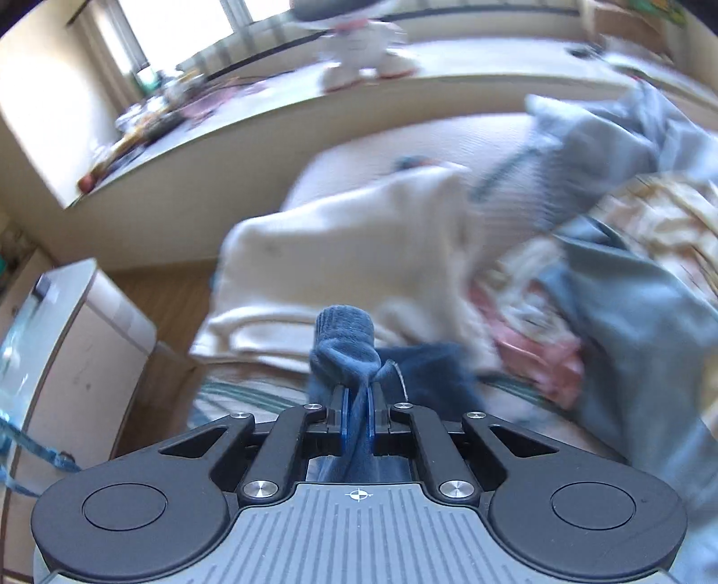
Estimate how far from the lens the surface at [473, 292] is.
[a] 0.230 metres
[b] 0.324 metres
[b] 0.324 metres
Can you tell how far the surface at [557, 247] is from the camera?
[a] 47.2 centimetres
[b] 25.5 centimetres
[b] 25.5 centimetres
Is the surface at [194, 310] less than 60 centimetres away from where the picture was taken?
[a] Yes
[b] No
[b] No
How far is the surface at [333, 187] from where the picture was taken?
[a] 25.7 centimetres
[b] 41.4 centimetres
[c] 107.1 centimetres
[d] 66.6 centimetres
[b] 41.4 centimetres
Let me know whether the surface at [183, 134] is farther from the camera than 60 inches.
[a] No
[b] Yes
[a] No
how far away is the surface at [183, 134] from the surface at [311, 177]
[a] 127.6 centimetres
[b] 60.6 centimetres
[b] 60.6 centimetres
